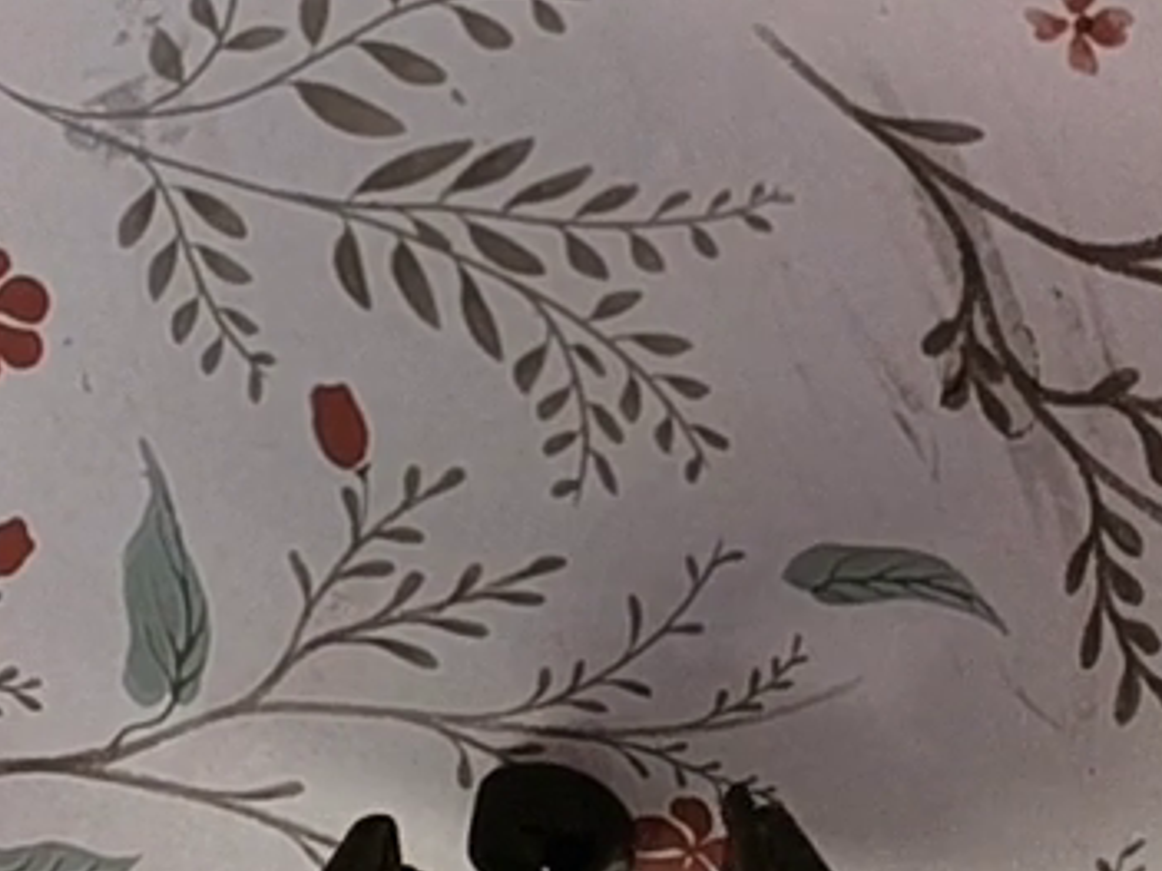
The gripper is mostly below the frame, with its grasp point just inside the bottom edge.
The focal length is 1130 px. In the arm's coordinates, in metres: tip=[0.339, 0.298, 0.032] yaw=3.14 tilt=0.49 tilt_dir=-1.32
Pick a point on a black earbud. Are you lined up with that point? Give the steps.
Black earbud: pixel (544, 826)
Going straight down, the gripper lands at: (590, 780)
Gap right in the image ≈ -0.005 m
Gap up in the image ≈ -0.005 m
Image right, in the arm's axes = (cos(yaw), sin(yaw)) = (cos(3.14), sin(3.14)) = (-1.000, 0.002)
Image up, in the arm's axes = (-sin(yaw), cos(yaw)) = (-0.002, -1.000)
Move = gap right * image right + gap up * image up = -0.005 * (-1.000, 0.002) + (-0.005) * (-0.002, -1.000) = (0.005, 0.005) m
New position = tip + move = (0.339, 0.298) + (0.005, 0.005) = (0.344, 0.303) m
Length of the move = sqrt(0.005^2 + 0.005^2) = 0.007 m
Lined up (within 0.02 m)? 0.007 < 0.02, so yes
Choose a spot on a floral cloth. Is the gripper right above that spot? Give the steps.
Floral cloth: pixel (882, 322)
Going straight down, the gripper lands at: (590, 780)
Gap right in the image ≈ 0.031 m
Gap up in the image ≈ 0.048 m
Image right, in the arm's axes = (cos(yaw), sin(yaw)) = (cos(3.14), sin(3.14)) = (-1.000, 0.002)
Image up, in the arm's axes = (-sin(yaw), cos(yaw)) = (-0.002, -1.000)
Move = gap right * image right + gap up * image up = 0.031 * (-1.000, 0.002) + 0.048 * (-0.002, -1.000) = (-0.031, -0.048) m
New position = tip + move = (0.339, 0.298) + (-0.031, -0.048) = (0.308, 0.250) m
Length of the move = sqrt((-0.031)^2 + (-0.048)^2) = 0.057 m
Lined up (within 0.02 m)? 0.057 >= 0.02, so no
